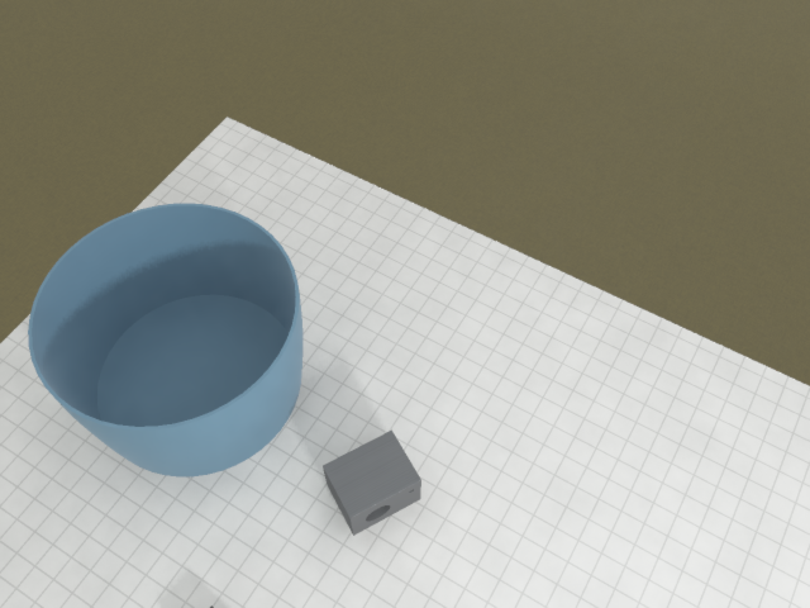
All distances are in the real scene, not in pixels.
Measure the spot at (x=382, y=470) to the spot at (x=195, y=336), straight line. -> Approx. 287 mm.
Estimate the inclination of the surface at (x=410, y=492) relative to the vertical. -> Approx. 1°.
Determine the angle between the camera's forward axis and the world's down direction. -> Approx. 33°.
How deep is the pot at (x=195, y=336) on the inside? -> Approx. 146 mm.
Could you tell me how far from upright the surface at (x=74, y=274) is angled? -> Approx. 3°.
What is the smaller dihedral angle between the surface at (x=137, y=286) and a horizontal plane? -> Approx. 83°.
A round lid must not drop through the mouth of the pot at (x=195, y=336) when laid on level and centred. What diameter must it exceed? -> Approx. 247 mm.
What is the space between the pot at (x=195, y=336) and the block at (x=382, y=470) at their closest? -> Approx. 71 mm.
